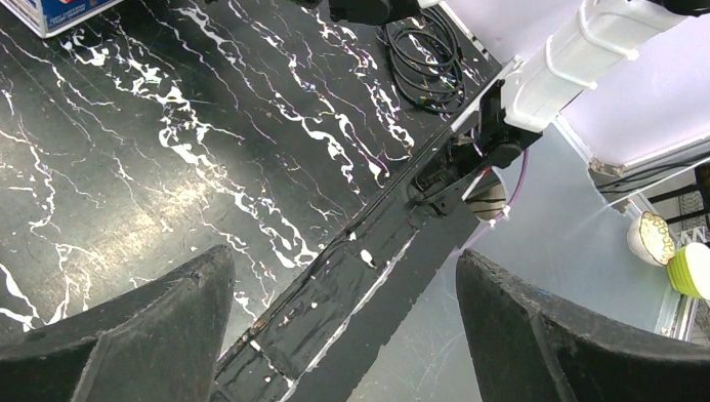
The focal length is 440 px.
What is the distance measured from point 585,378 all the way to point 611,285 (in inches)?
31.41

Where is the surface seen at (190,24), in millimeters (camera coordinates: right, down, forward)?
(-198, -212, 527)

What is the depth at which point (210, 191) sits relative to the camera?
1.559ft

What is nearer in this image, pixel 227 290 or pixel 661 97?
pixel 227 290

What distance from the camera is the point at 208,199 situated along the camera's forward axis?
1.544ft

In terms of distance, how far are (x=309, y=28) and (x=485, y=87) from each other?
0.326m

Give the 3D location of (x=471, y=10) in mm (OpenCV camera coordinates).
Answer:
(214, -349, 810)

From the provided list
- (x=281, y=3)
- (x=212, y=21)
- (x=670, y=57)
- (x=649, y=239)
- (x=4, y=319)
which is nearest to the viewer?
(x=4, y=319)

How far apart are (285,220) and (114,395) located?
434 millimetres

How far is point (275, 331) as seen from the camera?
46.2cm

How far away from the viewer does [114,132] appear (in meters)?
0.447

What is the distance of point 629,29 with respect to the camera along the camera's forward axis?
0.383 metres

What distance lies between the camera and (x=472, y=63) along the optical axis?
76.3cm

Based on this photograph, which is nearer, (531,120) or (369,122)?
(531,120)

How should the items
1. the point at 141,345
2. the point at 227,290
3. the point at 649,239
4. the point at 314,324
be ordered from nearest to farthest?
the point at 141,345
the point at 227,290
the point at 314,324
the point at 649,239

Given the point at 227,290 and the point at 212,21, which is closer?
the point at 227,290

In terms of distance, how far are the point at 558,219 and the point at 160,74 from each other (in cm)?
63.3

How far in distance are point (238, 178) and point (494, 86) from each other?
33.0cm

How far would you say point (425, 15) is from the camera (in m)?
0.734

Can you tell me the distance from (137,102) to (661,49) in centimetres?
74.7

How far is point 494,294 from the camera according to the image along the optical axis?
0.110 metres

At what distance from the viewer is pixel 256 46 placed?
0.563m

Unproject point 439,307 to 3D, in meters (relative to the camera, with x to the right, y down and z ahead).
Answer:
(0.107, 0.136, 0.568)
